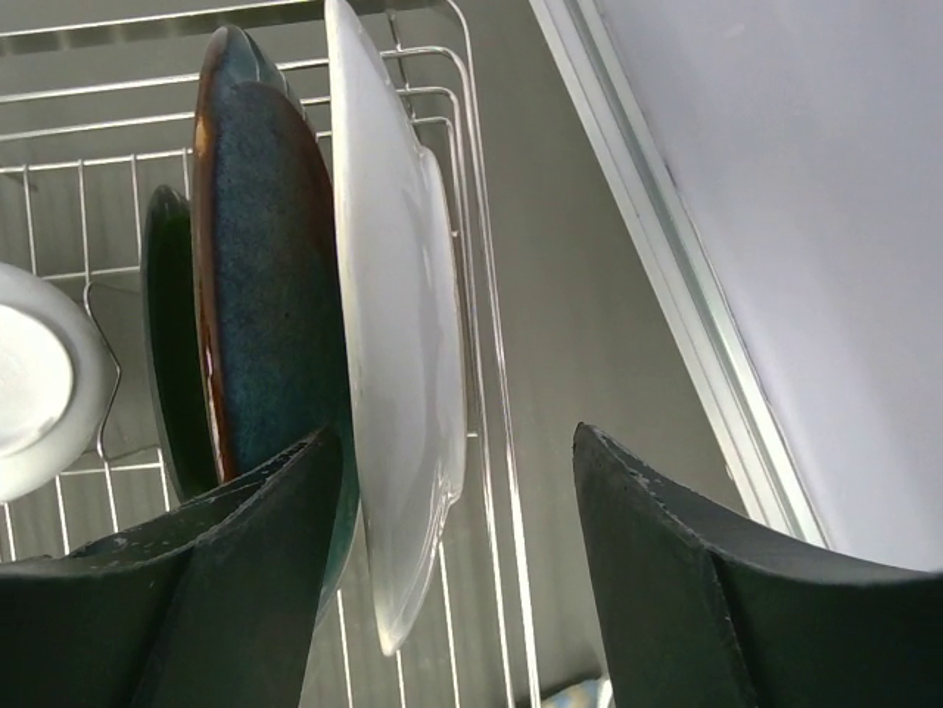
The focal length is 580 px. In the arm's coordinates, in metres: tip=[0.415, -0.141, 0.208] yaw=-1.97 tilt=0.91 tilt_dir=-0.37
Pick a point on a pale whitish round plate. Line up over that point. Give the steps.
Pale whitish round plate: at (398, 325)
Spot straight below the gripper: (461, 430)
Error right in the image ≈ -0.012 m
Error up in the image ≈ 0.026 m
Image right, in the arm's axes = (cos(yaw), sin(yaw)) = (cos(-1.97), sin(-1.97)) = (-0.389, -0.921)
Image up, in the arm's axes = (-sin(yaw), cos(yaw)) = (0.921, -0.389)
Move = error right × image right + error up × image up = -0.012 × (-0.389, -0.921) + 0.026 × (0.921, -0.389) = (0.029, 0.001) m
New position = tip + move = (0.415, -0.141) + (0.029, 0.001) = (0.444, -0.140) m
Distance to move = √(0.029² + 0.001²) = 0.029 m
Lined up already (within 0.02 m)? 0.029 ≥ 0.02, so no
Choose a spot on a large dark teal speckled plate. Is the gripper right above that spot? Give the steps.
Large dark teal speckled plate: at (273, 295)
Spot straight below the gripper: (461, 430)
Error right in the image ≈ -0.040 m
Error up in the image ≈ 0.033 m
Image right, in the arm's axes = (cos(yaw), sin(yaw)) = (cos(-1.97), sin(-1.97)) = (-0.389, -0.921)
Image up, in the arm's axes = (-sin(yaw), cos(yaw)) = (0.921, -0.389)
Move = error right × image right + error up × image up = -0.040 × (-0.389, -0.921) + 0.033 × (0.921, -0.389) = (0.046, 0.024) m
New position = tip + move = (0.415, -0.141) + (0.046, 0.024) = (0.461, -0.117) m
Distance to move = √(0.046² + 0.024²) = 0.052 m
Lined up (within 0.02 m)? 0.052 ≥ 0.02, so no
